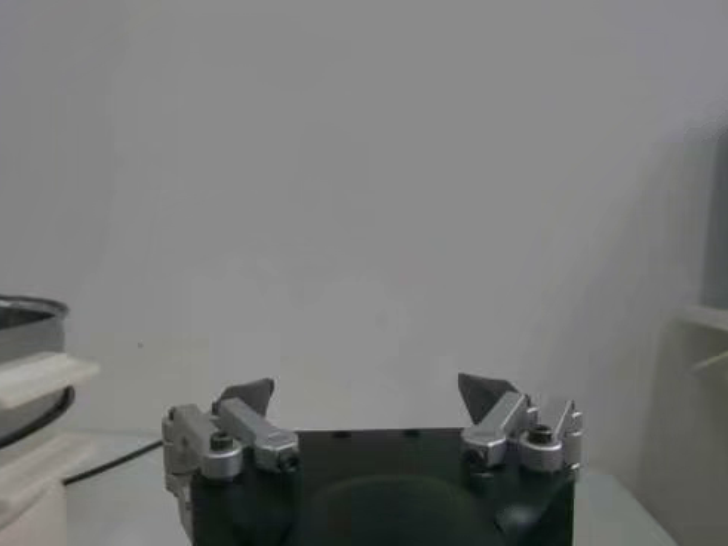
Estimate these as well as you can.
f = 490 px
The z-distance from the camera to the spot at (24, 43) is 65.8 centimetres.
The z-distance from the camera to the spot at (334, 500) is 13.2 centimetres.
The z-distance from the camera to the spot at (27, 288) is 67.9 centimetres.
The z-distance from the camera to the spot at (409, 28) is 62.2 centimetres.
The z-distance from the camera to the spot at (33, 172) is 66.8 centimetres.
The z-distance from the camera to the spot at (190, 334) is 66.9 centimetres.
